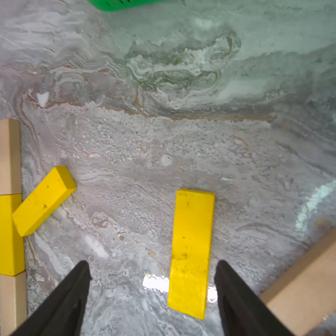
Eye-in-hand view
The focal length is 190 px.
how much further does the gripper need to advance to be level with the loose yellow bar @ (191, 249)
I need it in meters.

0.04 meters

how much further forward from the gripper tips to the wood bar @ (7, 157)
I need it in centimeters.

15 centimeters

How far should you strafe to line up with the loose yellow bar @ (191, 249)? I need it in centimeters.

3 centimeters to the right

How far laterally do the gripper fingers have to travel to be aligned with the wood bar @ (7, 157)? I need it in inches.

7 inches to the left

